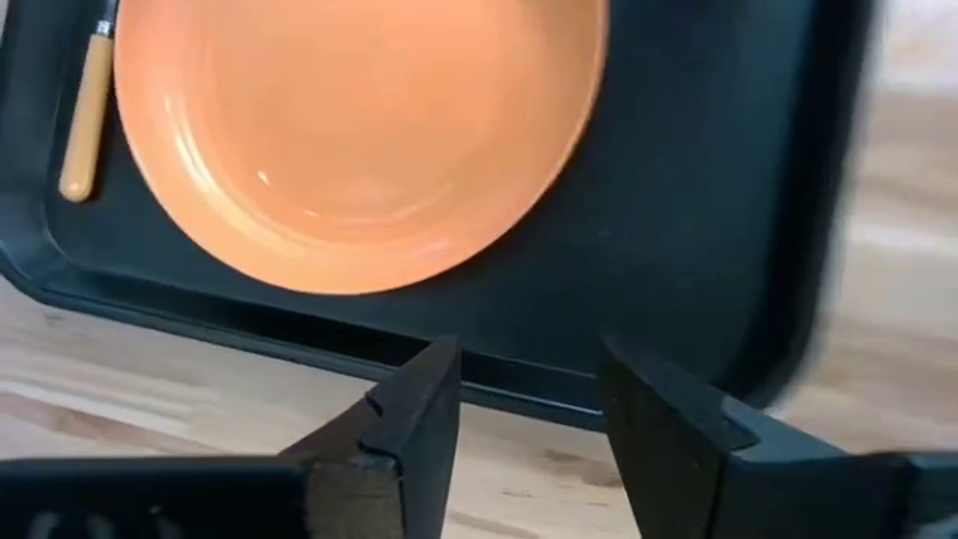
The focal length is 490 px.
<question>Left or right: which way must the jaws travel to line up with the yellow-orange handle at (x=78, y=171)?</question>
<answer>left</answer>
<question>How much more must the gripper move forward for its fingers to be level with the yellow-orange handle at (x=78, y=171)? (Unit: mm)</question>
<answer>191 mm</answer>
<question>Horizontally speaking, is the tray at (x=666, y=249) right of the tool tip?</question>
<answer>yes</answer>
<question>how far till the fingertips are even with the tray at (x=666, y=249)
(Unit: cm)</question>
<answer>13.7 cm</answer>
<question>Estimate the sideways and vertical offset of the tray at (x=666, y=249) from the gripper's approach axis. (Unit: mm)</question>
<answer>79 mm to the right / 20 mm down</answer>
